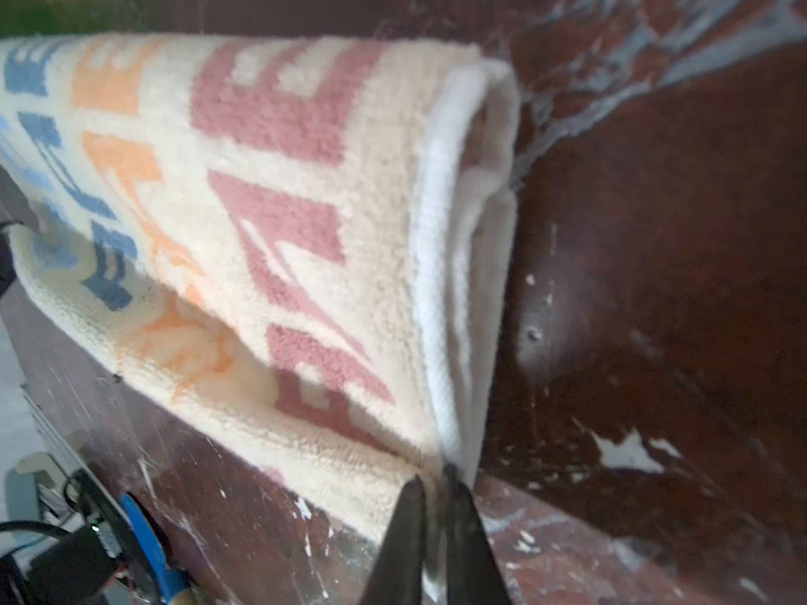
In the gripper's camera frame, the direction toward the towel at [277, 193] is up.
The towel at [277, 193] lies at roughly 3 inches from the camera.
Compared with the jaws, the towel at [277, 193] is off to the left.
